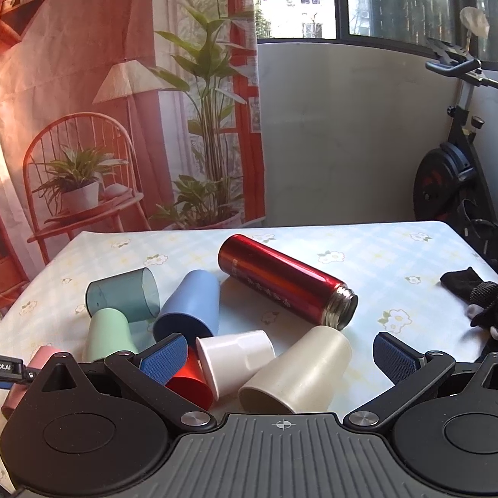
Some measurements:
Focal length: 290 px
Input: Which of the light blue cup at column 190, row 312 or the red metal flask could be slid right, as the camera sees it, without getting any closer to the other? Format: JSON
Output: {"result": "the red metal flask"}
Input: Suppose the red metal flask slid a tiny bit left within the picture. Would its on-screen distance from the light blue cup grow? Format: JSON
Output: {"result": "no"}
